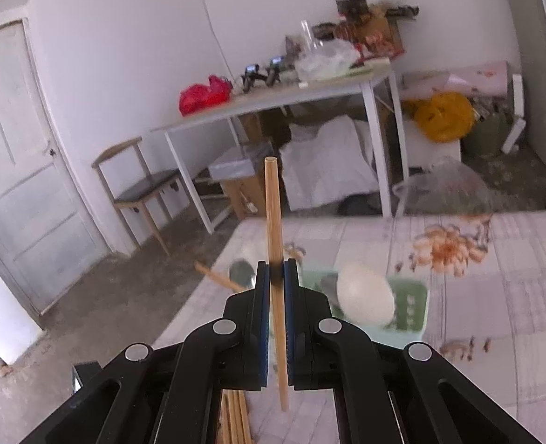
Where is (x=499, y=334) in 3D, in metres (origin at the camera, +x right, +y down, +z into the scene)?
(0.271, 0.143, 0.245)

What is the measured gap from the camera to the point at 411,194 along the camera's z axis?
1244 millimetres

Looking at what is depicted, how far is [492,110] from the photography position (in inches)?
50.54

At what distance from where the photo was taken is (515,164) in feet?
4.262

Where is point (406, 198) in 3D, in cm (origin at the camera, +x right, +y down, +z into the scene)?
(63.9, -10.6, 125.7)

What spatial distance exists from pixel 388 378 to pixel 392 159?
1.701 m

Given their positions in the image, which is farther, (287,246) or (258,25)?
(258,25)

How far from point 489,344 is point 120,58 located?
7.376 feet

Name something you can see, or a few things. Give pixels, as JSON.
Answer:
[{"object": "round wooden chopstick", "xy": [274, 230]}]

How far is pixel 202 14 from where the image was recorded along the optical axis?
200.2cm

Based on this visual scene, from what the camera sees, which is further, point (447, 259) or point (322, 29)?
point (322, 29)

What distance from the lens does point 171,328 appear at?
0.439 m

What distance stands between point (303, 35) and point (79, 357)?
193.9 cm

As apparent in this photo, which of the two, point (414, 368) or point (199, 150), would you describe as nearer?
point (414, 368)

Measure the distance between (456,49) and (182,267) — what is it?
2.225 metres

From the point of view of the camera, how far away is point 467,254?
37.4cm

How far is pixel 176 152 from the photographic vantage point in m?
1.495

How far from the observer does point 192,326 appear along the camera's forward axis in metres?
0.433
